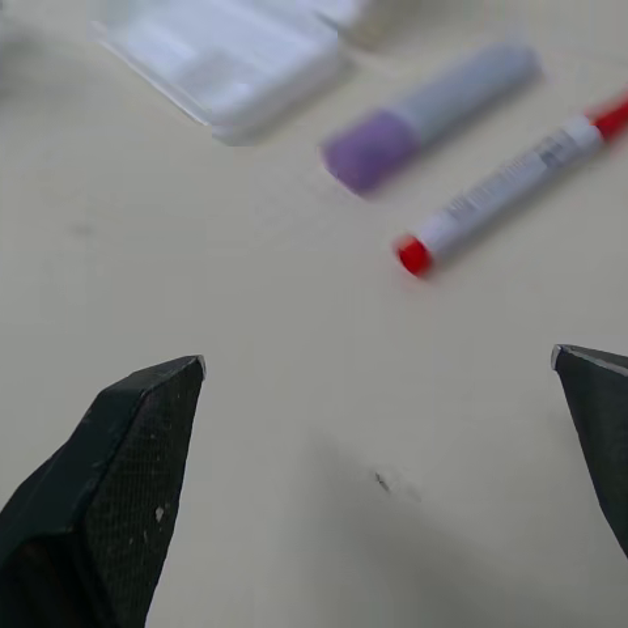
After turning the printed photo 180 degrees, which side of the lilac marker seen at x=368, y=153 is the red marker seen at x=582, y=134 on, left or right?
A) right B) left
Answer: B)
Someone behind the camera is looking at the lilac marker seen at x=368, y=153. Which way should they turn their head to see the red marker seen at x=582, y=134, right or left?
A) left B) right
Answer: B)
